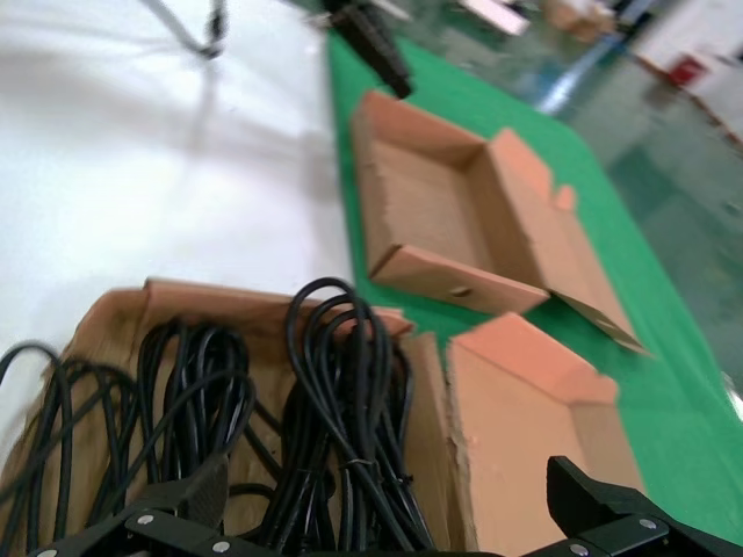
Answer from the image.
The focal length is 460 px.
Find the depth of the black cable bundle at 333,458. ~0.285 m
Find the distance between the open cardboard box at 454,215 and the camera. ~0.548 m
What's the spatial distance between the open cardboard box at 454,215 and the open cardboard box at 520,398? ~0.243 m
